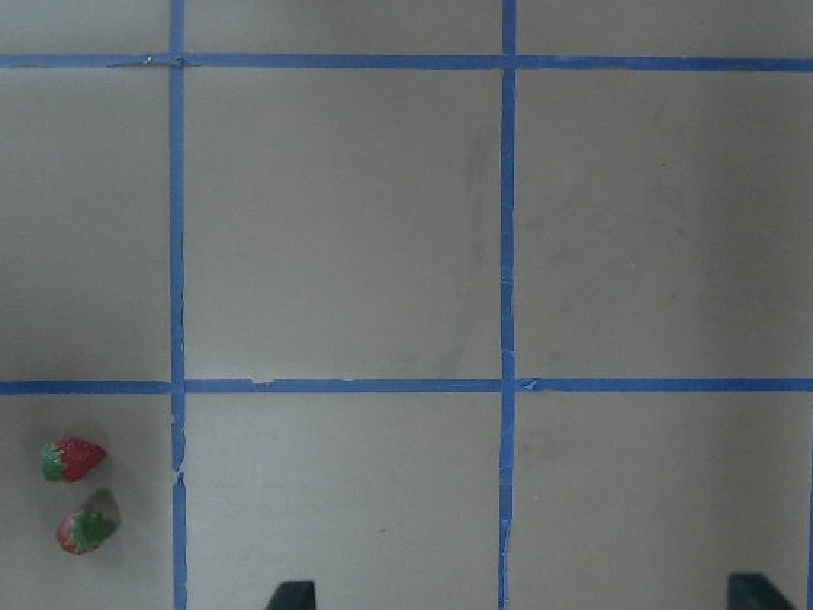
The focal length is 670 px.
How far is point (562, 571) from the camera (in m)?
0.51
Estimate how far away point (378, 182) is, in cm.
49.1
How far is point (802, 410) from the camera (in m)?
0.51
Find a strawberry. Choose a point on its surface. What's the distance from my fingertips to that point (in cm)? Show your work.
Where the fingertips would meet: pixel (517, 593), depth ≈ 16.0 cm
Strawberry: pixel (68, 458), depth ≈ 47.3 cm
Ahead = object depth - fingertip depth = 47.3 - 16.0 = 31.3 cm
Right of the fingertips ≈ -29.2 cm
Down from the fingertips ≈ 1.8 cm
Distance = √(ahead² + right² + down²) = √(31.3² + (-29.2)² + 1.8²) = 42.8 cm
